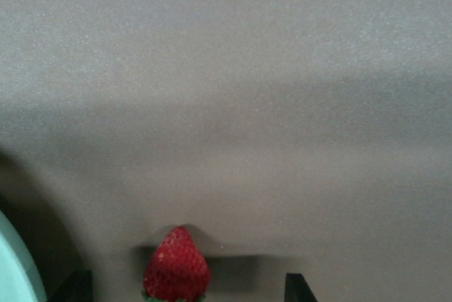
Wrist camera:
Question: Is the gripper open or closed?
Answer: It is open

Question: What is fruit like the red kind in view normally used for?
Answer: Eating as food

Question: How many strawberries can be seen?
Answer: There is one strawberry.

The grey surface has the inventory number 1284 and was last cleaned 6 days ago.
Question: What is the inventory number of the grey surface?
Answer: The inventory number of the grey surface is 1284.

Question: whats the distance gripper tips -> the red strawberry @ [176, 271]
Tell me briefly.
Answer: Roughly 2.5 centimetres.

